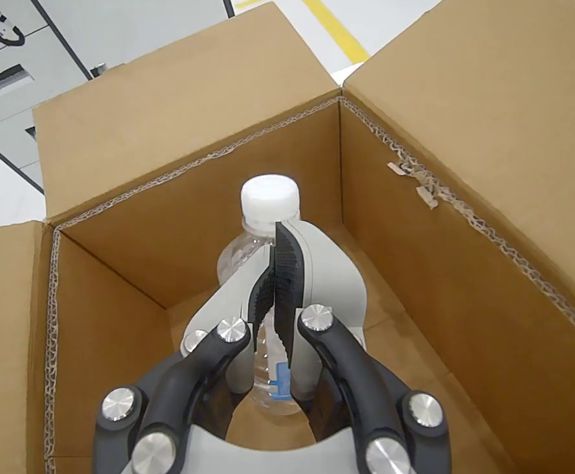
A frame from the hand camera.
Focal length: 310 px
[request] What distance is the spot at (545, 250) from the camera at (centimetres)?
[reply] 13.0 centimetres
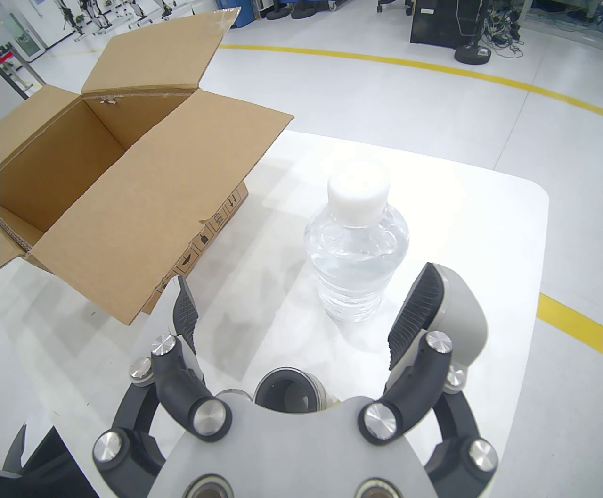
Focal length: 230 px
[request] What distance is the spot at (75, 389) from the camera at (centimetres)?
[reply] 27.3 centimetres
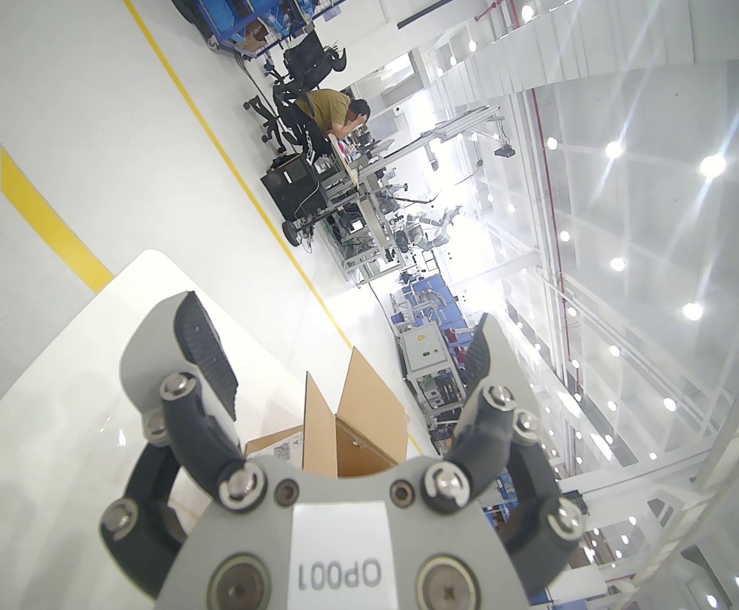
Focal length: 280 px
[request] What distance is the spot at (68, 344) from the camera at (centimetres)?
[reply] 27.1 centimetres
